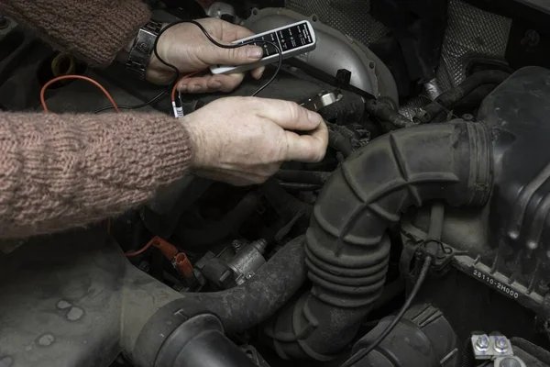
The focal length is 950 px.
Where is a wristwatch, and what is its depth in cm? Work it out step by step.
Pixel: (143, 49)
Endpoints: (133, 73), (153, 20)
Size in the image = sqrt((153 - 133)^2 + (73 - 20)^2) = 57 px
Real size: about 7.9 cm
Distance from the camera = focal length * real size / size in the image = 950 * 7.9 / 57 = 131.7 cm
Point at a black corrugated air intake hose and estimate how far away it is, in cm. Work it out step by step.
Pixel: (368, 223)
Endpoints: (277, 350), (458, 122)
Size in the image = sqrt((458 - 277)^2 + (350 - 122)^2) = 291 px
Real size: about 34.1 cm
Distance from the camera = focal length * real size / size in the image = 950 * 34.1 / 291 = 111.3 cm
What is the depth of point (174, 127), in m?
1.04
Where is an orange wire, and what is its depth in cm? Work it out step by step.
Pixel: (75, 77)
Endpoints: (42, 87), (108, 92)
Size in the image = sqrt((108 - 42)^2 + (92 - 87)^2) = 66 px
Real size: about 8.9 cm
Distance from the camera = focal length * real size / size in the image = 950 * 8.9 / 66 = 128.1 cm
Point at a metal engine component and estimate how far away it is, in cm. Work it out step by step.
Pixel: (333, 52)
Endpoints: (254, 10), (395, 87)
Size in the image = sqrt((395 - 254)^2 + (87 - 10)^2) = 161 px
Real size: about 23.7 cm
Distance from the camera = focal length * real size / size in the image = 950 * 23.7 / 161 = 139.8 cm
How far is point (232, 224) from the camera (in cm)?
127.2
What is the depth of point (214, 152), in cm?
109.6
